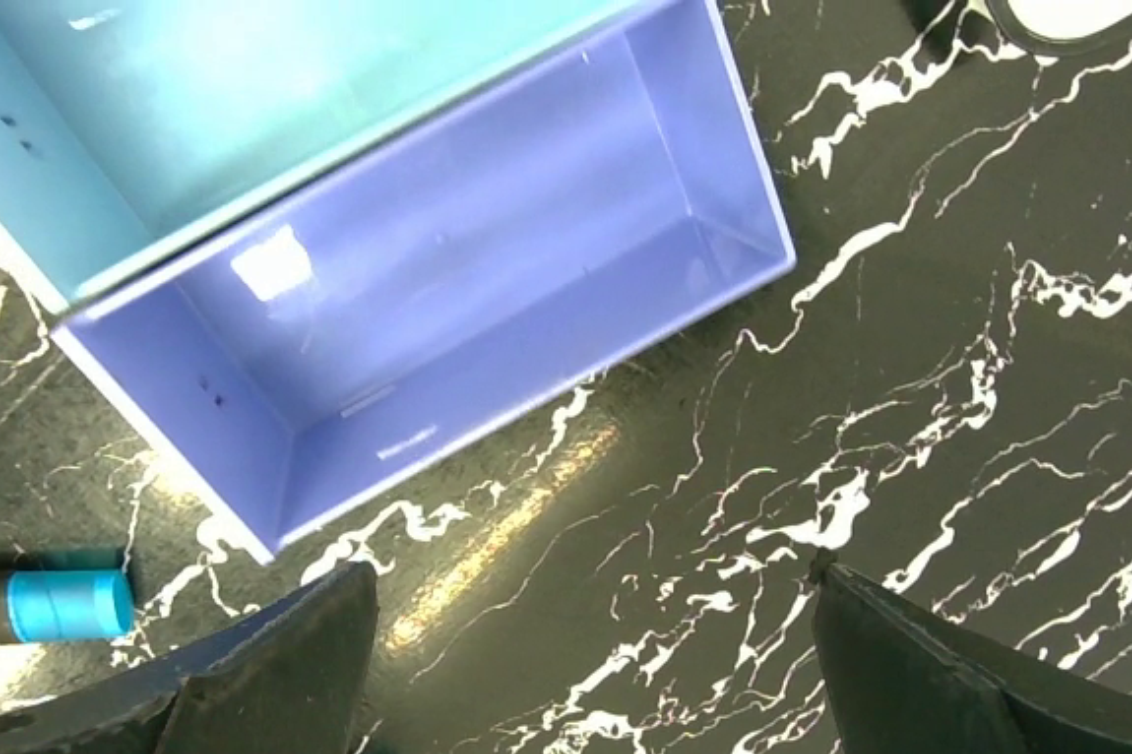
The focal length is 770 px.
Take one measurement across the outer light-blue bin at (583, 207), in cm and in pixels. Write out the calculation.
Real size ≈ 16.7 cm
Opposite edges: (155, 444), (749, 115)
Size in pixels = √((749 - 155)² + (444 - 115)²) = 679 px
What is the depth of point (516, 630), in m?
0.32
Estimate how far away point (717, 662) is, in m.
0.35
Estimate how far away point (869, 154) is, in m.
0.27
